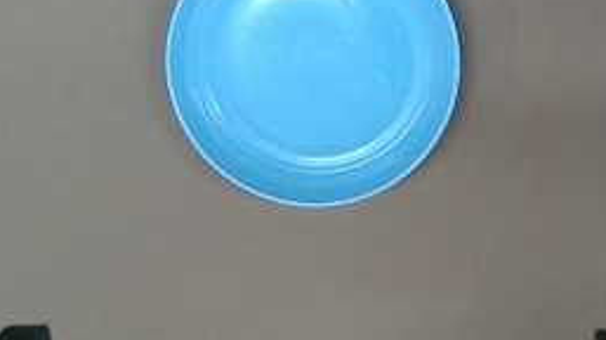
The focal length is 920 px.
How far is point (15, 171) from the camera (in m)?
0.664
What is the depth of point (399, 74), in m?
0.637
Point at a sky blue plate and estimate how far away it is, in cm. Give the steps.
Location: (312, 36)
Edge pixels: (168, 62), (458, 62)
Size in the image = 458 - 168 = 290 px
Actual size: about 19.8 cm
Distance = focal length * actual size / size in the image = 920 * 19.8 / 290 = 62.8 cm
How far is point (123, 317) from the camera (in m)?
0.678
